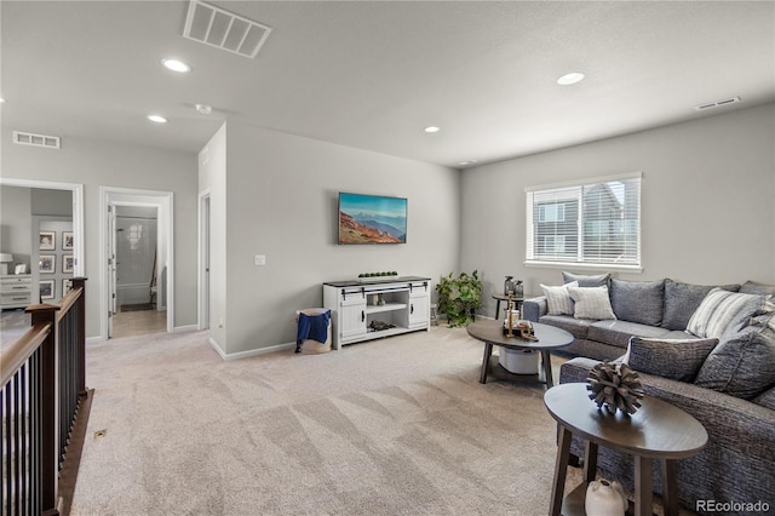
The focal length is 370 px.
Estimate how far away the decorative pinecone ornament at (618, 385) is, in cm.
159.9
